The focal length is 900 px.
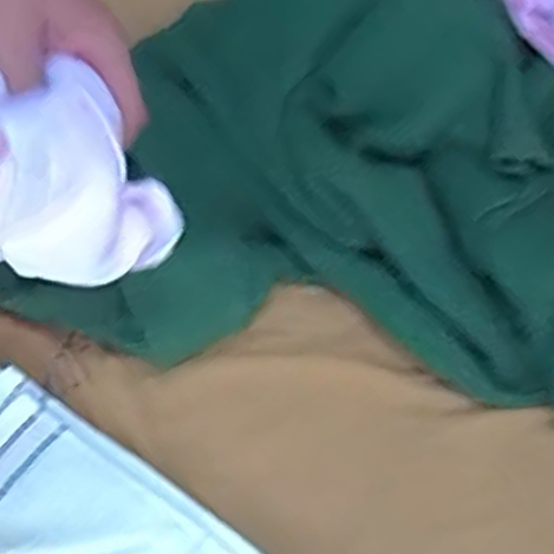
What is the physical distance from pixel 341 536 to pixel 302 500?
37 millimetres

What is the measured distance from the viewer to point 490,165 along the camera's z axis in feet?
2.264

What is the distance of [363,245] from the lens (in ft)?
2.199

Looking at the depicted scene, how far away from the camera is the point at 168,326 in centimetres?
66.3

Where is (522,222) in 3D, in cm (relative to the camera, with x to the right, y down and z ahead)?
(18.7, -4.2, 68.6)

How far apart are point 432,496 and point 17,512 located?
290mm

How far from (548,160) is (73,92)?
1.293ft

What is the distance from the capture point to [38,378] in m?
0.662

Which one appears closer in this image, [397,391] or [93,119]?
[93,119]

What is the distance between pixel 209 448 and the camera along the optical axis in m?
0.662

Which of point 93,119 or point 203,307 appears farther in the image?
point 203,307

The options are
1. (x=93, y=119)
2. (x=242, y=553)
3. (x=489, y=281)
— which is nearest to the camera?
(x=93, y=119)

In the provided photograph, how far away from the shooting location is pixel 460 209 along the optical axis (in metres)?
0.684

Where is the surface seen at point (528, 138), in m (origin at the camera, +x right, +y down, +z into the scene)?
(0.194, -0.107, 0.694)

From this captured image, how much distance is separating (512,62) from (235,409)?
34.4 cm

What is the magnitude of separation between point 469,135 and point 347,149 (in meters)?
0.094

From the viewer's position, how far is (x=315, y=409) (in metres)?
0.671

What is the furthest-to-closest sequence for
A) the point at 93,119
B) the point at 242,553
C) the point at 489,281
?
the point at 489,281, the point at 242,553, the point at 93,119

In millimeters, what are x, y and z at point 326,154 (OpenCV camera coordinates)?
(38, -94, 681)

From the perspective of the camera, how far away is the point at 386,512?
65.0 cm

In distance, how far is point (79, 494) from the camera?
62.3 cm

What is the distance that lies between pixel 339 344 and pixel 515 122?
0.219 meters
